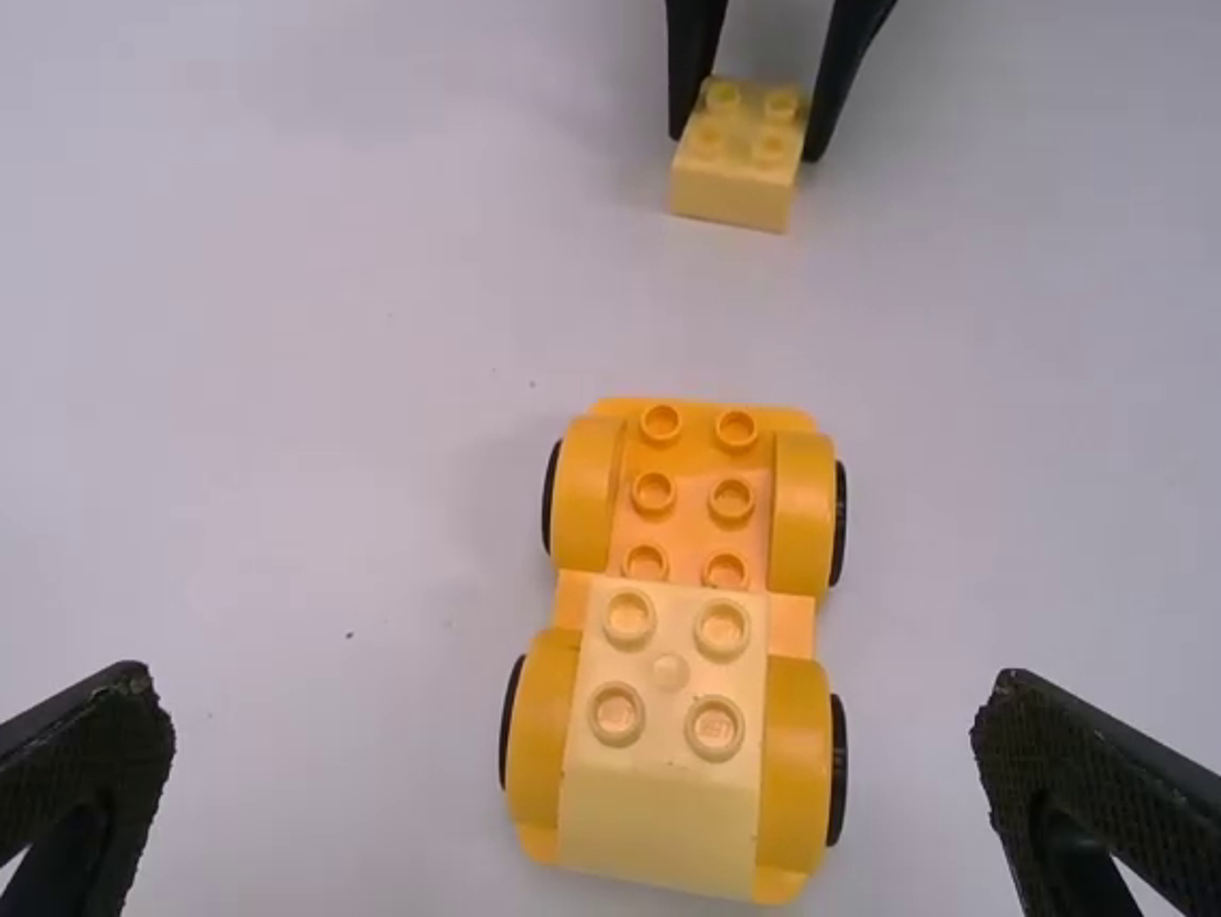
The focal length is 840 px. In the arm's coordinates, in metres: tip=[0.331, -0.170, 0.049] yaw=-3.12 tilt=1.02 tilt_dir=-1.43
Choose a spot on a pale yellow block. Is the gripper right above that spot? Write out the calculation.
Pale yellow block: at (665, 819)
Going straight down, the gripper lands at: (625, 773)
Gap right in the picture ≈ 0.006 m
Gap up in the picture ≈ -0.007 m
Picture right, in the arm's axes = (cos(yaw), sin(yaw)) = (cos(-3.12), sin(-3.12)) = (-1.000, -0.022)
Picture up, in the arm's axes = (-sin(yaw), cos(yaw)) = (0.022, -1.000)
Move = gap right × picture right + gap up × picture up = 0.006 × (-1.000, -0.022) + (-0.007) × (0.022, -1.000) = (-0.006, 0.007) m
Target = tip + move = (0.331, -0.170) + (-0.006, 0.007) = (0.325, -0.163) m
Distance to move = √((-0.006)² + 0.007²) = 0.009 m
Lined up (within 0.02 m)? 0.009 < 0.02, so yes
